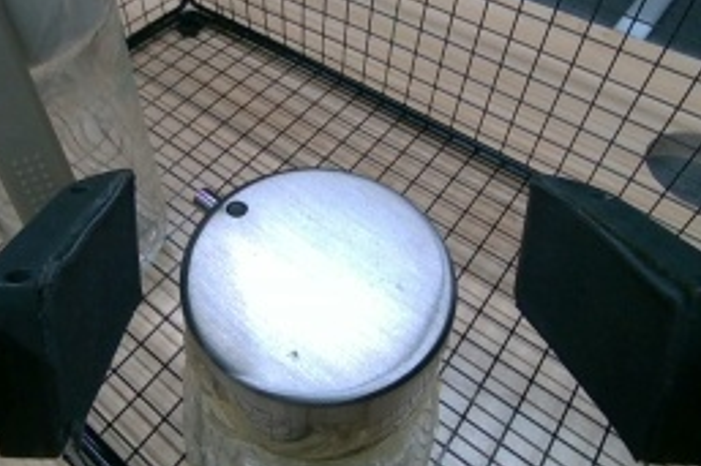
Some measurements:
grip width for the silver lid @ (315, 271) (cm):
4.8
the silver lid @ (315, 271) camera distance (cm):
10.8
